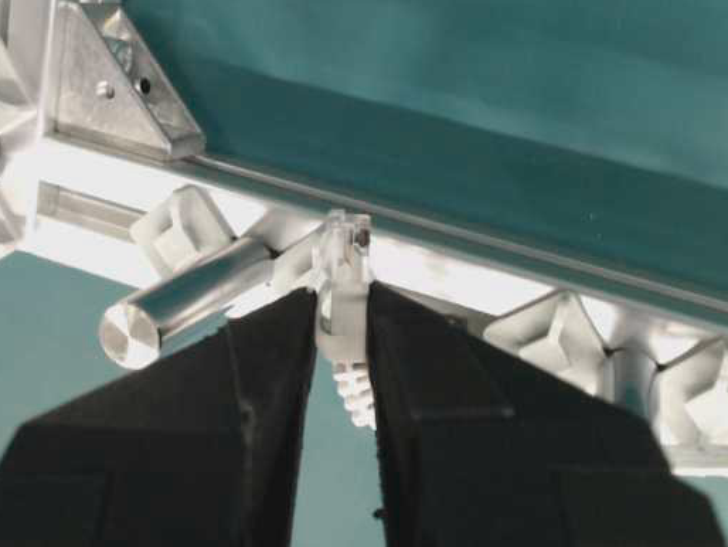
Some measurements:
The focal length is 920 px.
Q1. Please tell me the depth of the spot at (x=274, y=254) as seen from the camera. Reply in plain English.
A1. The spot at (x=274, y=254) sits about 7.5 inches away.

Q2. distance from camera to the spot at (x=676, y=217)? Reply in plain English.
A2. The depth is 7.6 inches.

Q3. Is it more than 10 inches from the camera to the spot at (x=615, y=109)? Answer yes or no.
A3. No

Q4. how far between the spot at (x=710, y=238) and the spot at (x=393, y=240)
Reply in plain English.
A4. About 2.6 inches.

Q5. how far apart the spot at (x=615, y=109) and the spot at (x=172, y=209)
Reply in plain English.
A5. About 3.7 inches apart.

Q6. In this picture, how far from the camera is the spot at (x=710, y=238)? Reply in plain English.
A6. 7.5 inches, roughly.

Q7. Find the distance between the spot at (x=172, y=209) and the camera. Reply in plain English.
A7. I'd estimate 7.6 inches.

